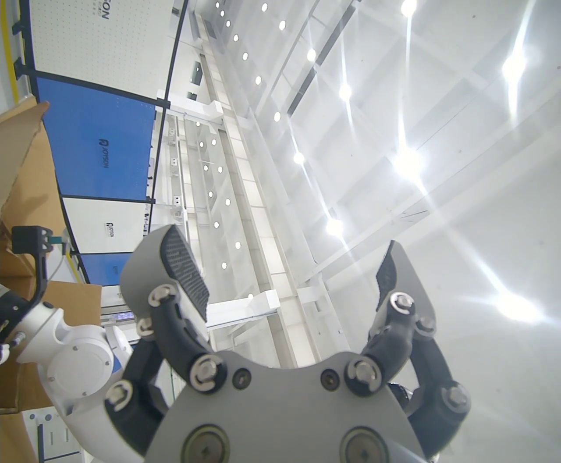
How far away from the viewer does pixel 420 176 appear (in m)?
3.289

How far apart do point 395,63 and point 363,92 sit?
0.654 metres

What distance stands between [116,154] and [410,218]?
415.3 centimetres

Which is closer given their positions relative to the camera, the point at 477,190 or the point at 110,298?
the point at 477,190

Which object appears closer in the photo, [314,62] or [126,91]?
[126,91]

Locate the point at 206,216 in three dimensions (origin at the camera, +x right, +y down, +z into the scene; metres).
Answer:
(-2.879, -0.540, 7.476)

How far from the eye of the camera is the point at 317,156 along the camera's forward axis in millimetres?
4769

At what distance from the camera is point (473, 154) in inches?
107.89

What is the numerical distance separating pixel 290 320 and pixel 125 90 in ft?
16.082

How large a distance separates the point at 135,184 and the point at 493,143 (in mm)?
4659

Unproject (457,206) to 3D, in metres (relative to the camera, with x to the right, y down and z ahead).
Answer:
(2.439, -0.352, 2.912)

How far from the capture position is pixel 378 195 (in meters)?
3.793

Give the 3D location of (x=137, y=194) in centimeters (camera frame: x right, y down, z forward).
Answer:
(-196.4, -49.0, 267.2)

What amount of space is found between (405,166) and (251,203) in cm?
376.3

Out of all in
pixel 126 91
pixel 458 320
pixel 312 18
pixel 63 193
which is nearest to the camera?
pixel 126 91

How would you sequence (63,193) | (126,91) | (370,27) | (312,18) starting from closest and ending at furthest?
(126,91) → (63,193) → (370,27) → (312,18)

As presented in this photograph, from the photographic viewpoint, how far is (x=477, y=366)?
2701 mm

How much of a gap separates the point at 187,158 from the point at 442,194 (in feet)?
26.429

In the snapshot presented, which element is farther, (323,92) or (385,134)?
(323,92)

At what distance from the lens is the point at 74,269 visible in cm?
323.5

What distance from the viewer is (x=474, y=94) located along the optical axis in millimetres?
2632

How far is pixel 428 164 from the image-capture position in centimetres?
318.7

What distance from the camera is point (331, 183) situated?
14.773ft
